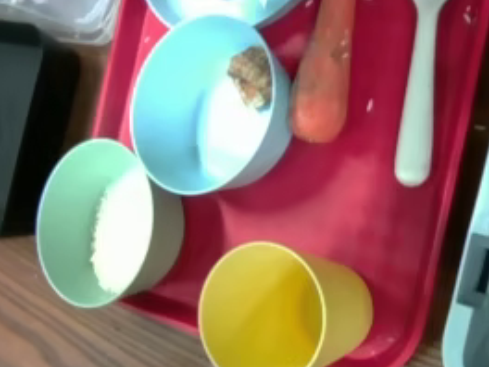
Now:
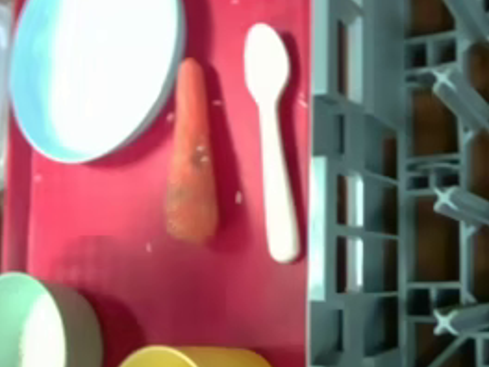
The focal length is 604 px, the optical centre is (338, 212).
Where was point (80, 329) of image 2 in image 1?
[167, 208]
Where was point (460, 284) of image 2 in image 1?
out of view
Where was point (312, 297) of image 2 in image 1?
[470, 229]
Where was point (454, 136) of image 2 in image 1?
out of view
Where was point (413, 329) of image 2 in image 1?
out of view
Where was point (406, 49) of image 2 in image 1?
out of view
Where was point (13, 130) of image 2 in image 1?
out of view
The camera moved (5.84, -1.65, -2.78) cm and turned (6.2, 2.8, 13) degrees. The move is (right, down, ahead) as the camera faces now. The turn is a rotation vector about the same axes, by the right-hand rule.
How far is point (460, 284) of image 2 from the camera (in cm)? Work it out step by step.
Match in image 1: out of view, so can't triangulate
Depth ≈ 32.4 cm
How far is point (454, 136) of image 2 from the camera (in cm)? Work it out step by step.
Match in image 1: out of view, so can't triangulate
Depth ≈ 34.6 cm
